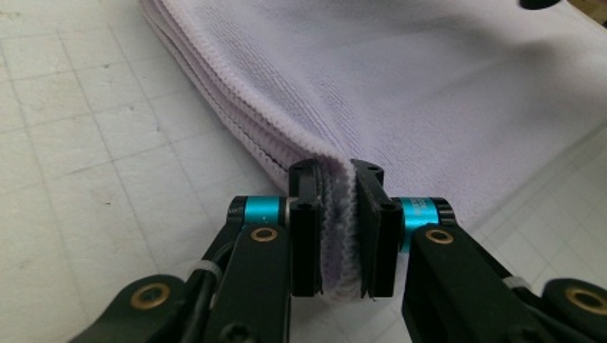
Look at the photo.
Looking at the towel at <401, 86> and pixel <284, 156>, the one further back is the towel at <401, 86>.
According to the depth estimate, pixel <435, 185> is 0.137 m from the camera.
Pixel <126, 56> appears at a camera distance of 0.135 m.
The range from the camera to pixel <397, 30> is 0.218 m.
